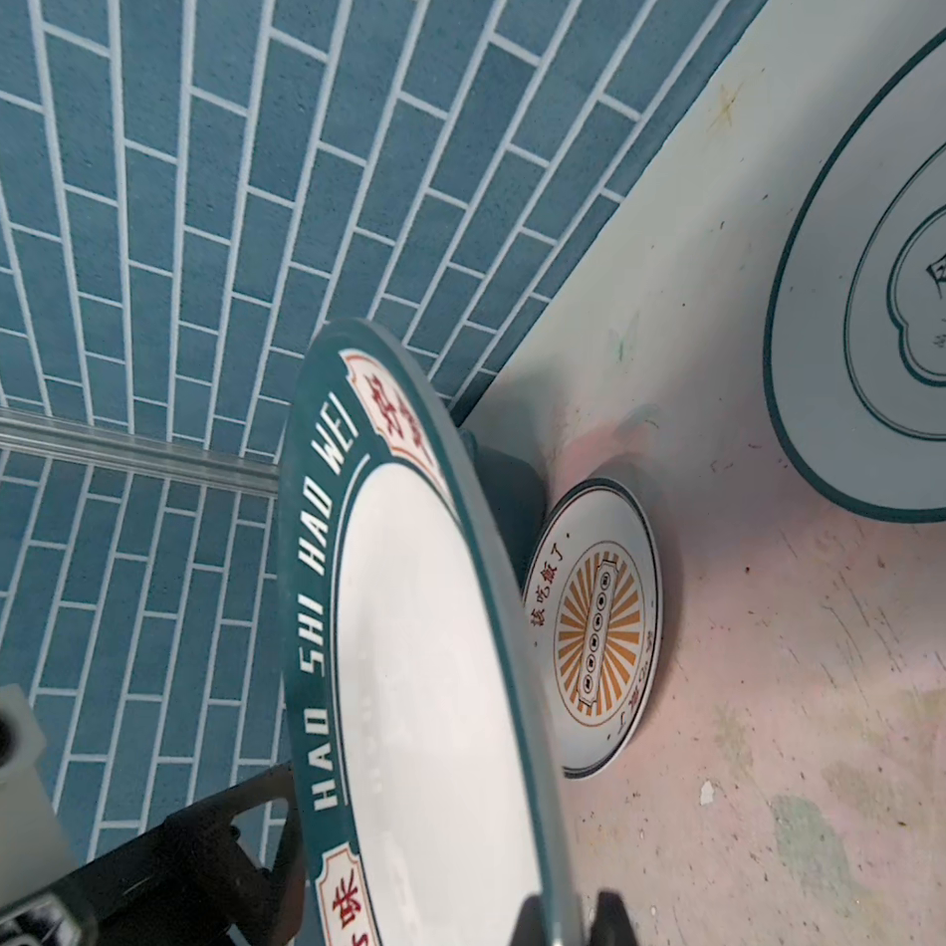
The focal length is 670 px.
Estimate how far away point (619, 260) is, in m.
0.506
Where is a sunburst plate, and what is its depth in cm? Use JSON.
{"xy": [596, 631], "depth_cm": 44.6}
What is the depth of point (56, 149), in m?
0.492
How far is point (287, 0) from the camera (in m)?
0.413
